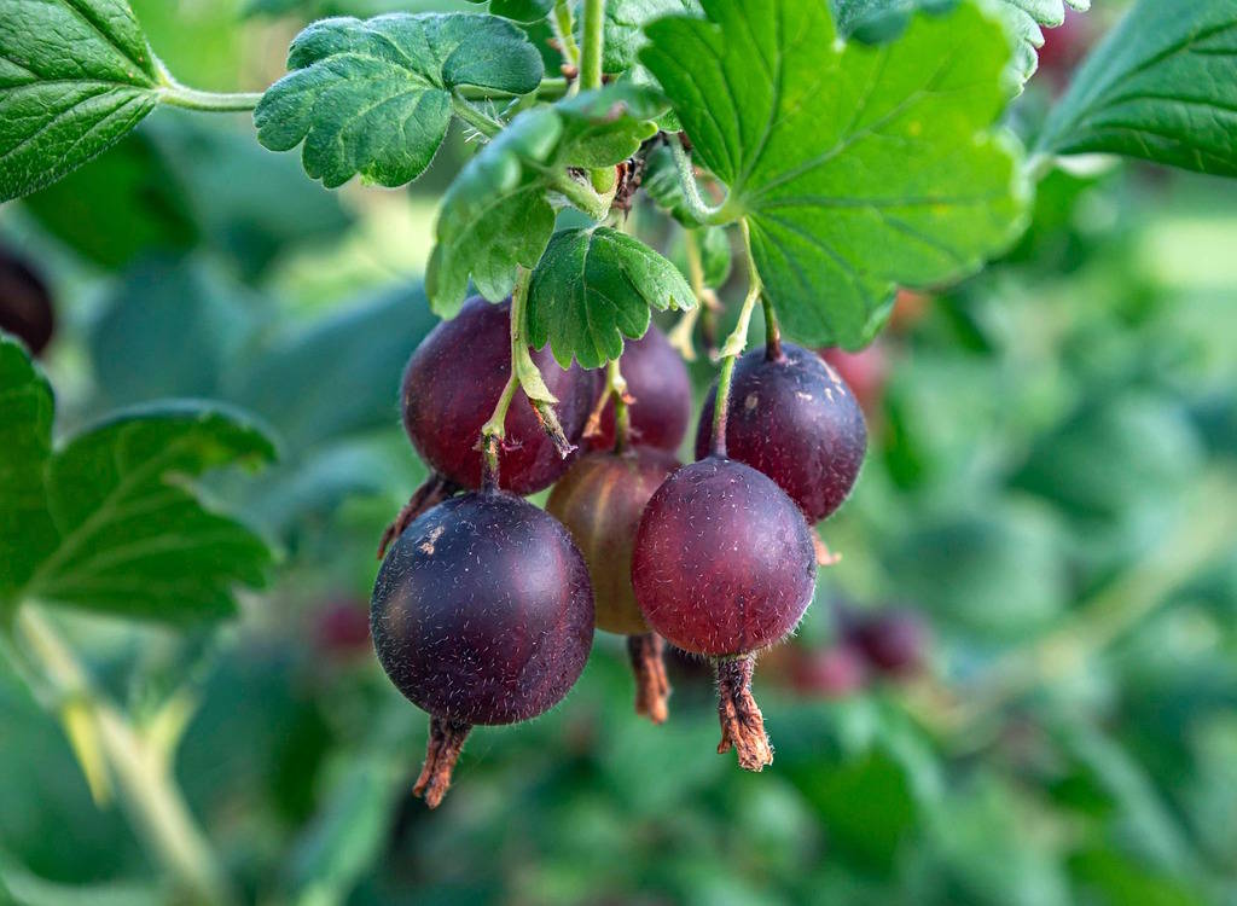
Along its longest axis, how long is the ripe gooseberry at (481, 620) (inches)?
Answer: around 1.0 in
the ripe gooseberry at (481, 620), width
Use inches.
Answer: around 0.7 in
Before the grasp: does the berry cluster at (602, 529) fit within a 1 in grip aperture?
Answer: no
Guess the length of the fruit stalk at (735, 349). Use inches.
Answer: around 0.8 in
